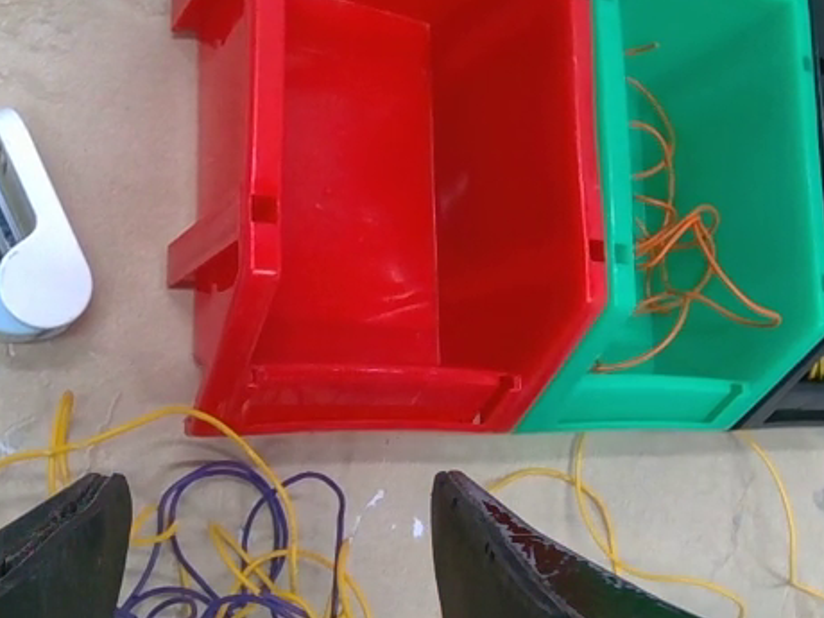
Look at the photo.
Is the green bin at (694,2) on the left-hand side of the gripper? Format: JSON -> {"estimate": false}
Someone wants to drag the red bin at (387,258) to the green bin at (694,2). Do they drag it right or left in the picture? Format: JSON -> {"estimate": "right"}
To put the small stapler at (13,282) where the green bin at (694,2) is, should it go right or left in the photo? Format: JSON -> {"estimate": "right"}
Down or up: in the picture, where is the green bin at (694,2) compared with the red bin at (387,258)? Format: JSON -> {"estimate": "up"}
Judging by the image, which way, down or up, should the green bin at (694,2) go to reach the small stapler at (13,282)? Format: JSON -> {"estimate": "down"}
Would going 6 cm forward take the gripper's fingertips beyond the small stapler at (13,282)? Format: JSON -> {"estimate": false}
